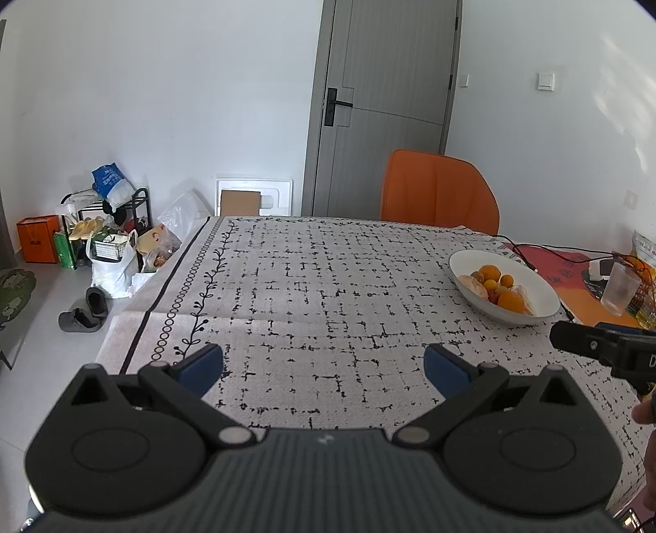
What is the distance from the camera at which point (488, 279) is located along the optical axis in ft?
1.475

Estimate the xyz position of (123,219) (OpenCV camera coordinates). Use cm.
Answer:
(-128.0, -34.6, 160.8)

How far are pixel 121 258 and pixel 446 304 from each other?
1.640m

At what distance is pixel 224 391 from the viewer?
252 millimetres

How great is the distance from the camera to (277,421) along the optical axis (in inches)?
9.25

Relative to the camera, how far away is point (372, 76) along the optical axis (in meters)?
1.532

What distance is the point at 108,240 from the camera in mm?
1403

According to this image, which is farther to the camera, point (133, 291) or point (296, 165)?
point (296, 165)

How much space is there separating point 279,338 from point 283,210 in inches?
63.89

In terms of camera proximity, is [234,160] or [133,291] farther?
[234,160]

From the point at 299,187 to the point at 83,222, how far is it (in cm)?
151.2

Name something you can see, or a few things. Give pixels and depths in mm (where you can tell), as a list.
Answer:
- clear plastic cup (619,289)
- patterned tablecloth (312,287): 415 mm
- bowl (537,283): 454 mm

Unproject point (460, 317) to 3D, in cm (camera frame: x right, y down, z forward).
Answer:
(19.0, 6.1, 39.5)

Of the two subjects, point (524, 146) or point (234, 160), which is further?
point (234, 160)

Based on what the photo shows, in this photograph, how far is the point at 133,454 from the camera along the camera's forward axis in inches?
1.80

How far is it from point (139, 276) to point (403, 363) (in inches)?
62.96

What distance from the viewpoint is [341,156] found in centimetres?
177.3

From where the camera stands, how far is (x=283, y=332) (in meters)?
0.339
